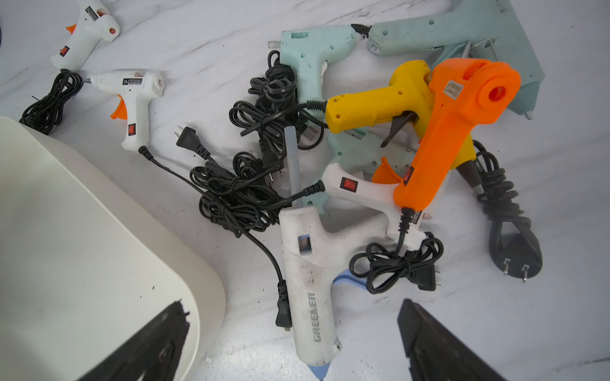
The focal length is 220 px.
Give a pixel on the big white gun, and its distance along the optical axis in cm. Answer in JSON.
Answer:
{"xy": [308, 288], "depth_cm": 20.6}

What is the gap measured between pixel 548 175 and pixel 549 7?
0.666 ft

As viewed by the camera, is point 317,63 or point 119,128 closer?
point 317,63

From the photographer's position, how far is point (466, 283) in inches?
9.67

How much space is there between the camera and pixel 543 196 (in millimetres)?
255

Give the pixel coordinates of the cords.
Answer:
(240, 193)

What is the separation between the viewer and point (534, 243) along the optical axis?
227mm

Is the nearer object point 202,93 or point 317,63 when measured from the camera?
point 317,63

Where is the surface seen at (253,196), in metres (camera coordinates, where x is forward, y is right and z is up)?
(0.237, -0.057, -0.006)

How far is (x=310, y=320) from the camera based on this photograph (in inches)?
8.14

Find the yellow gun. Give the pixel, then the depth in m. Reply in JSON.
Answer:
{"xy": [373, 108], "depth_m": 0.217}

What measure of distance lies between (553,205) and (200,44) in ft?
1.580

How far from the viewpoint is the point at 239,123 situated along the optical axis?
0.890 feet

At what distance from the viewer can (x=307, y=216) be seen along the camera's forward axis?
8.19 inches

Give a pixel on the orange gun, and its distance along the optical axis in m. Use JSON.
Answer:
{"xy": [441, 129], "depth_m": 0.169}

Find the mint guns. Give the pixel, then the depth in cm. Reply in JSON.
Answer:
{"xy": [312, 57], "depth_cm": 25.3}

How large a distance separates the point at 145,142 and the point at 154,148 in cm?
1.2

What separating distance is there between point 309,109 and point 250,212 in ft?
0.395

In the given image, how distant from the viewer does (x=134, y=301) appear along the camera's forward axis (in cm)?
26.2

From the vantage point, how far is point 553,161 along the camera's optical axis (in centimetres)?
26.0

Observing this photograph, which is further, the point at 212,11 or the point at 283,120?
the point at 212,11

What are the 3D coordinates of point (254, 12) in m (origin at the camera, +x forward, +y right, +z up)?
(0.319, -0.075, 0.244)
